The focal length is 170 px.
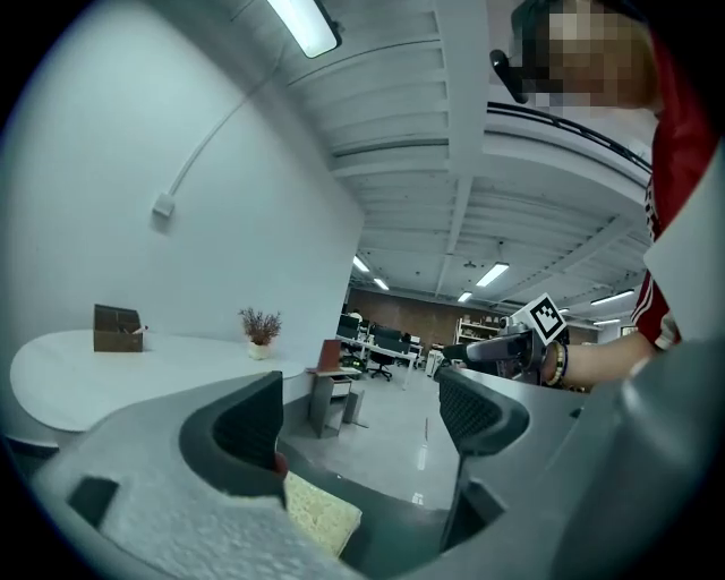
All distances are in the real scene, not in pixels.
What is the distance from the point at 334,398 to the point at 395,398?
72.98 inches

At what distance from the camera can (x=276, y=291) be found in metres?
1.227

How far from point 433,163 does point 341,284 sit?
162.8 centimetres

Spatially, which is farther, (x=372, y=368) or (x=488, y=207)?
(x=372, y=368)

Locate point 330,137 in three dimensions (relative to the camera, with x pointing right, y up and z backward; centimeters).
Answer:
(-29.6, 141.5, -129.5)

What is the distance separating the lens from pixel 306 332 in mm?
1625

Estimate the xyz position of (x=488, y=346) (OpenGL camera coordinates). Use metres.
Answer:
(0.163, -0.076, -0.184)

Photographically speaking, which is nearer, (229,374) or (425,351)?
(229,374)

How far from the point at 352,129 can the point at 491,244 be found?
8.094 ft

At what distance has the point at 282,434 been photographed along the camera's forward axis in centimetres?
131.1

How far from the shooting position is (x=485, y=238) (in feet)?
7.212

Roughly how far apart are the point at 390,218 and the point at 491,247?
171.4cm

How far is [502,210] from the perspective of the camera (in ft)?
5.155

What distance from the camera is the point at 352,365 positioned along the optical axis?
3.664m

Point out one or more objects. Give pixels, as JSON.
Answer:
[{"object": "stool", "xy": [397, 521]}]

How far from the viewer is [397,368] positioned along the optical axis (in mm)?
5063

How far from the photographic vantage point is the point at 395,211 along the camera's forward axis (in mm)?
2270

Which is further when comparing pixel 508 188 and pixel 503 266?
pixel 503 266
